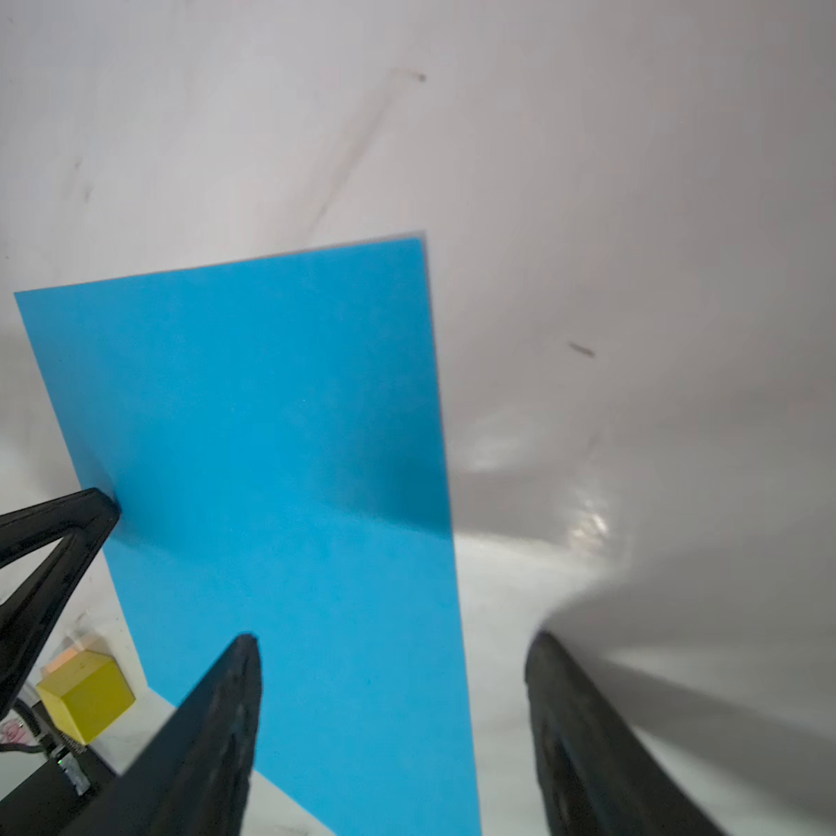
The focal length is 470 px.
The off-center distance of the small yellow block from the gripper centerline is 17 cm left.
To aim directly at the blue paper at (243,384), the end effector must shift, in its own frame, up.
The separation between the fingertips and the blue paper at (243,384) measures 7 cm.
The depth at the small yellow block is 26 cm.
